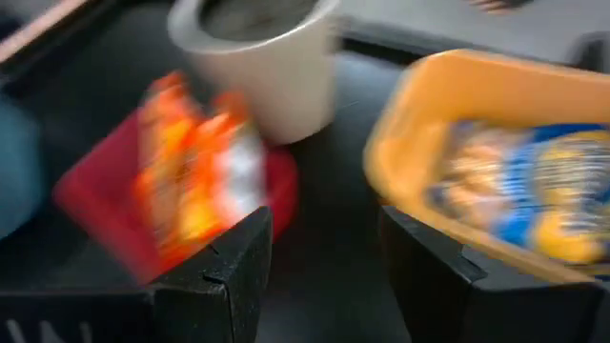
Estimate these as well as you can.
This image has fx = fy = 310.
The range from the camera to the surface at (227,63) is 23.3 centimetres.
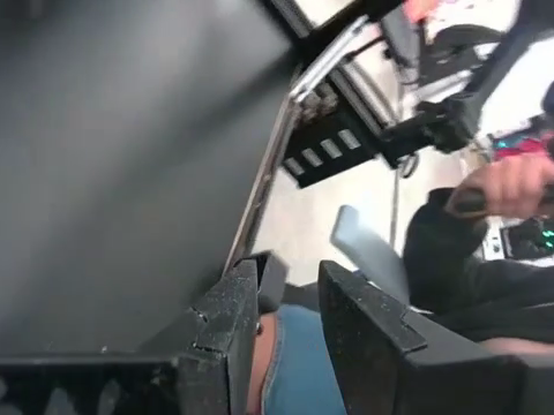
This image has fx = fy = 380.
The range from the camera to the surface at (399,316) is 7.2 centimetres.
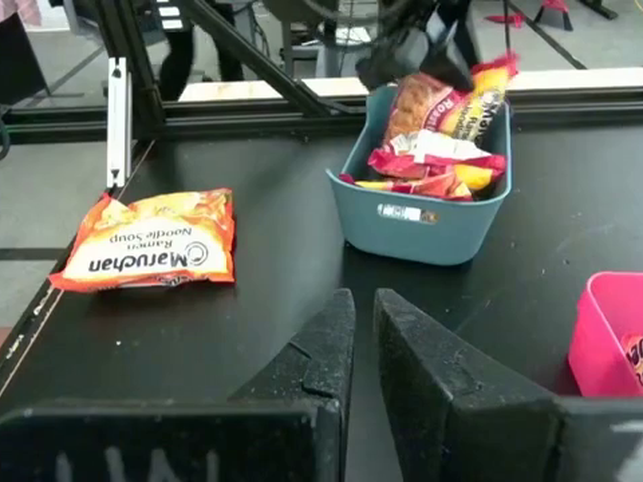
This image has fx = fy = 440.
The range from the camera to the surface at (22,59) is 258.3 centimetres.
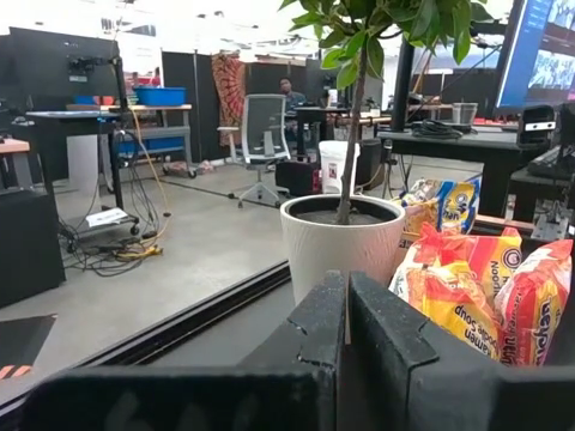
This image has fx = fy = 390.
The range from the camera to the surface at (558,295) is 28.2 centimetres.
